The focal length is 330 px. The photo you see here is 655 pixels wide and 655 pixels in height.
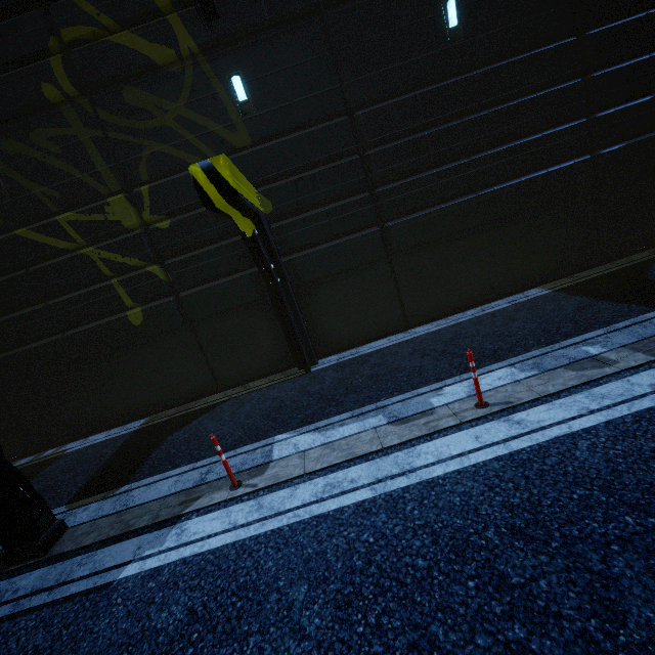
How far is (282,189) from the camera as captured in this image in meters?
8.53

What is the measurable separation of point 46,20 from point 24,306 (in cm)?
688

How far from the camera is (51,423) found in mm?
9875

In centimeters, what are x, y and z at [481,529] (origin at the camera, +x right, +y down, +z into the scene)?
(155, 203, 330)

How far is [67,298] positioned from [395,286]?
9114 mm

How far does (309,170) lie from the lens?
28.4ft

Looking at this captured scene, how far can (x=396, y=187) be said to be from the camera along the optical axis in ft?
28.5

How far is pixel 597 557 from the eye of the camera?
2754mm

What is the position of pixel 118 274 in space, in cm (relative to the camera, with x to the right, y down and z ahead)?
(-574, -145, 898)

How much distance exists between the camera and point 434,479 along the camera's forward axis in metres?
4.09

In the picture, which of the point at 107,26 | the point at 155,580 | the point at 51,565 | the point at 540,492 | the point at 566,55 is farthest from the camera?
the point at 566,55

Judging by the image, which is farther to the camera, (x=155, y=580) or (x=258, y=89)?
(x=258, y=89)

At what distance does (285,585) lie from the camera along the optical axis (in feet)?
11.2

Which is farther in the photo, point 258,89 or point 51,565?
point 258,89

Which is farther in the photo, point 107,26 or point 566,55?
point 566,55

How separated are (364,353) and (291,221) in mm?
4072

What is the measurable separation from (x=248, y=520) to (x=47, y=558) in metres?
3.44

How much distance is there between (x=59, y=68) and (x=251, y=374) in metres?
8.72

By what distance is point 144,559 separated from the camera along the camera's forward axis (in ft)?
14.4

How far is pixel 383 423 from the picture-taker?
5.65m

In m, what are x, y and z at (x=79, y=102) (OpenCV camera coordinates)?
(-6.06, -5.49, 8.00)

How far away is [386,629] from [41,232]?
10.9 metres

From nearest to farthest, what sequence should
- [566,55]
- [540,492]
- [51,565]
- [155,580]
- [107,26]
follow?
[540,492]
[155,580]
[51,565]
[107,26]
[566,55]
